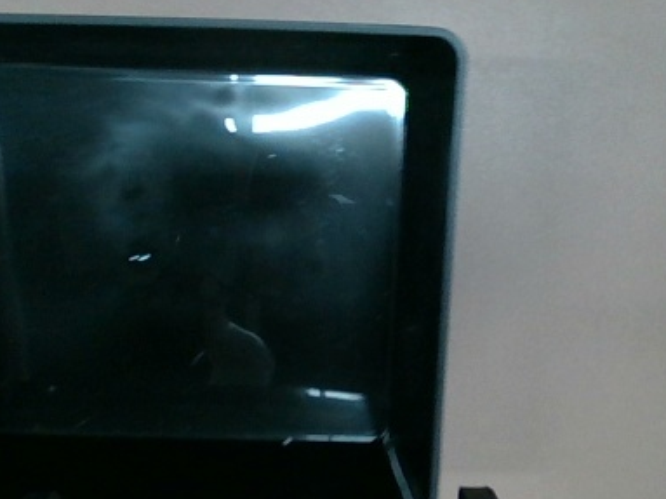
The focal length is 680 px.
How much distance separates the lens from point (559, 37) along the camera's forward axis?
38.3 centimetres

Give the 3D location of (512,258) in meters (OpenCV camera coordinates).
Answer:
(0.105, 0.005, 0.402)

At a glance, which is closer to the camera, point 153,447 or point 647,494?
point 153,447

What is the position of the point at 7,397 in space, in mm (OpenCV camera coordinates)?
(-196, 89, 394)

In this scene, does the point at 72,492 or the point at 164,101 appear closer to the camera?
the point at 72,492

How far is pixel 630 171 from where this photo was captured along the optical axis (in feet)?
1.302

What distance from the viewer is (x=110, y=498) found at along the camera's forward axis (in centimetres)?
34.0

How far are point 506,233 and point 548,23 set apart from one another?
0.120 m

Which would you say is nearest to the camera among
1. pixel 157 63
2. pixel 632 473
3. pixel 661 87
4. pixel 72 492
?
pixel 72 492

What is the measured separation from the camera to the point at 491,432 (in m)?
0.419

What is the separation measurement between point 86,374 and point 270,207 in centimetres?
14.9

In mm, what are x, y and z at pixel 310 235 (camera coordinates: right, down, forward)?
(-14, -8, 392)

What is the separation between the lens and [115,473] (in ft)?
1.191

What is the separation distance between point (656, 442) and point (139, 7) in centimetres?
40.4

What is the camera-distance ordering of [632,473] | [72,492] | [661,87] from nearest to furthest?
[72,492] < [661,87] < [632,473]

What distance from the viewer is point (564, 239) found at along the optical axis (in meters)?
0.402

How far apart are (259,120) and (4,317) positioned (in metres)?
0.190

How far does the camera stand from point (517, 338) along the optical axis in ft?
1.346

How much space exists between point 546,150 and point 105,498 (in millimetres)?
308

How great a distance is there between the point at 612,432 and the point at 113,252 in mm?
324

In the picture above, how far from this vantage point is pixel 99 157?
0.378m

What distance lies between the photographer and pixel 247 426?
40.5 cm
